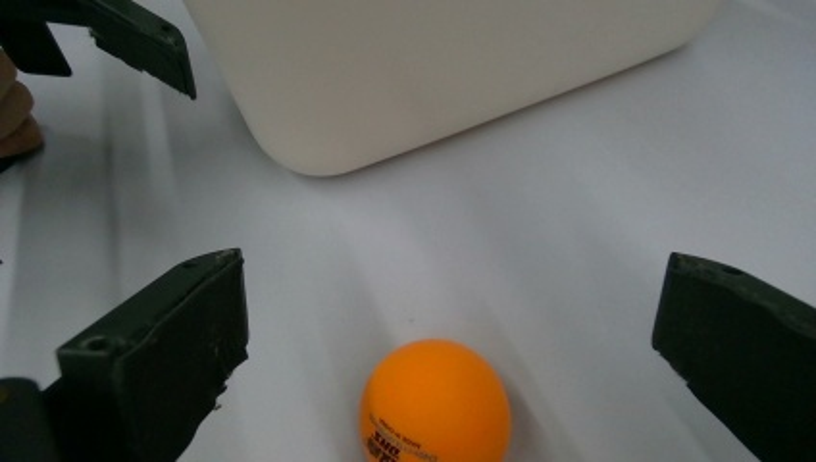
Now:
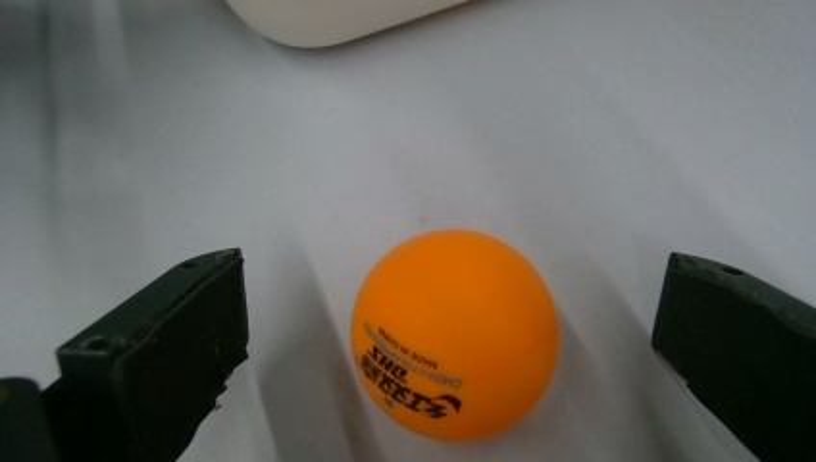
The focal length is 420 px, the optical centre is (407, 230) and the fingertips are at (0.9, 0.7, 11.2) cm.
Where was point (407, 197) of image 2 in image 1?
[401, 300]
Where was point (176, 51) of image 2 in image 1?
[213, 175]
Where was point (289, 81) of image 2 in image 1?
[305, 203]
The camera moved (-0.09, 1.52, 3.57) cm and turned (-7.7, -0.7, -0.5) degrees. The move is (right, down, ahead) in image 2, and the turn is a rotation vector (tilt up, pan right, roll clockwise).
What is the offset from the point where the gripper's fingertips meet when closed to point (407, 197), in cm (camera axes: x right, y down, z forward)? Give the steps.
Same point in image 1: (401, 300)
Lens distortion: small
With the camera's turn undone = (401, 300) rotated by (7.7, 0.7, 0.5) degrees = (406, 243)
Disparity in y = 243 - 197 = 46 px
Pixels from centre = 243 - 230 = 13 px
Depth = (focal length × move down - pixels from centre × move ahead) / disparity = (420 × 1.52 - 13 × 3.57) / 46 = (638.4 - 46.41) / 46 = 591.99 / 46 = 12.9 cm
Right of the camera = (x - centre x) × depth / focal length = (407 - 407) × 12.9 / 420 = 0.0 cm
Down from the camera = (y - centre y) × depth / focal length = (197 - 230) × 12.9 / 420 = -1.0 cm
Offset = (right, down, depth) - fingertips = (0.0, -1.0, 12.9) - (0.9, 0.7, 11.2) = (-0.9, -1.7, 1.7) cm
If I closed now, would that point be between the fingertips? no
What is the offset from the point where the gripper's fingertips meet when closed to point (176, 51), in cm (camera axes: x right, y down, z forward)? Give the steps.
Same point in image 1: (213, 175)
Lens distortion: small
With the camera's turn undone = (213, 175) rotated by (7.7, 0.7, 0.5) degrees = (215, 115)
Disparity in y = 115 - 51 = 64 px
Pixels from centre = 115 - 230 = -115 px
Depth = (focal length × move down - pixels from centre × move ahead) / disparity = (420 × 1.52 - (-115) × 3.57) / 64 = (638.4 - (-410.55)) / 64 = 1048.95 / 64 = 16.4 cm
Right of the camera = (x - centre x) × depth / focal length = (176 - 407) × 16.4 / 420 = -9.0 cm
Down from the camera = (y - centre y) × depth / focal length = (51 - 230) × 16.4 / 420 = -7.0 cm
Offset = (right, down, depth) - fingertips = (-9.0, -7.0, 16.4) - (0.9, 0.7, 11.2) = (-9.9, -7.7, 5.2) cm
If I closed now, would that point be between the fingertips? no
